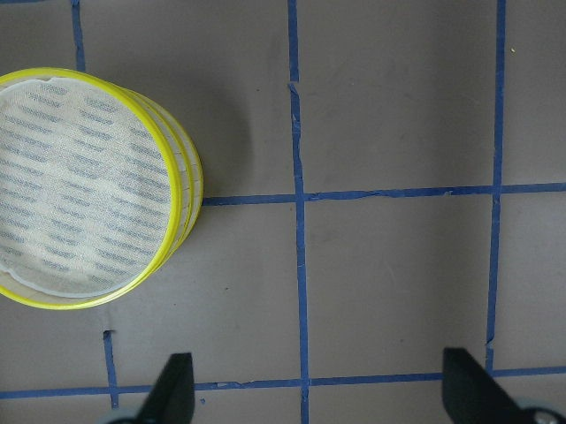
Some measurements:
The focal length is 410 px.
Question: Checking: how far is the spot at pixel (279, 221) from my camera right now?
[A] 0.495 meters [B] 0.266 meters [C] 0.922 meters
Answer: A

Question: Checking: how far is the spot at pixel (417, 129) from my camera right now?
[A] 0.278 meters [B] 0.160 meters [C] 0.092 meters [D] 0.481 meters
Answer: D

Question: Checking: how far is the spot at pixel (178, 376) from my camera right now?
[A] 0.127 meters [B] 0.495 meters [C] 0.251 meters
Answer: A

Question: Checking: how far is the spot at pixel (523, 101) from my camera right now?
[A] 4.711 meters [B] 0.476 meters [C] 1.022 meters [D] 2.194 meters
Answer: B

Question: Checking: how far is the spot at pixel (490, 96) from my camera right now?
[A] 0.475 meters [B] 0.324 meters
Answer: A

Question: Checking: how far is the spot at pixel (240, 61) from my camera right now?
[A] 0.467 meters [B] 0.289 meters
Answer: A

